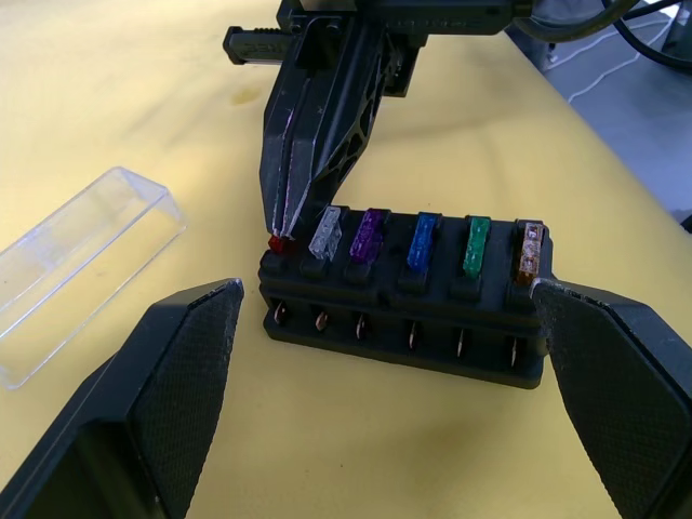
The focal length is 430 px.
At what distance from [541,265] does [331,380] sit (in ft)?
0.252

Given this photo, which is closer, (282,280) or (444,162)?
(282,280)

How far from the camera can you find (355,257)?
0.133 m

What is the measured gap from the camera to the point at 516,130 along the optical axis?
0.222 m

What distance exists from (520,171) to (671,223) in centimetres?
6.5

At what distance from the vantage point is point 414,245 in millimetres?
132

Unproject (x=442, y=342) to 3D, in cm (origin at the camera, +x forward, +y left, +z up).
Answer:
(13.7, -3.1, -2.6)

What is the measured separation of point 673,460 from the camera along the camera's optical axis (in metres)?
0.060

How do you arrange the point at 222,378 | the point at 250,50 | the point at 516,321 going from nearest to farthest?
the point at 222,378 → the point at 516,321 → the point at 250,50

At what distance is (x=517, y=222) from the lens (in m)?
0.132

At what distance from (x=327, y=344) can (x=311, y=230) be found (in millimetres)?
39

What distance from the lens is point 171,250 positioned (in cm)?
18.6

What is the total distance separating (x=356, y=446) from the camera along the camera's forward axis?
0.428ft

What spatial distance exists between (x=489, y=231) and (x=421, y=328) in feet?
0.123

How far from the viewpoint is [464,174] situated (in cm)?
20.3

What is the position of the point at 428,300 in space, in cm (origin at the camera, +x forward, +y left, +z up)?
(12.6, -2.5, -1.2)

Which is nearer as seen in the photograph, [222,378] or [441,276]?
[222,378]

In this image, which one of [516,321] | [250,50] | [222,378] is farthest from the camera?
[250,50]

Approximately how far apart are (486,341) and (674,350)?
0.071m

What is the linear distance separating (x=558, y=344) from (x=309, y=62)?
0.371 feet

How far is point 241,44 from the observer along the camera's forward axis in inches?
6.86

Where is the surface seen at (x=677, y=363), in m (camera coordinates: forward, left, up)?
(0.062, -0.049, -0.015)

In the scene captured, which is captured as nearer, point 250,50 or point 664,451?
point 664,451
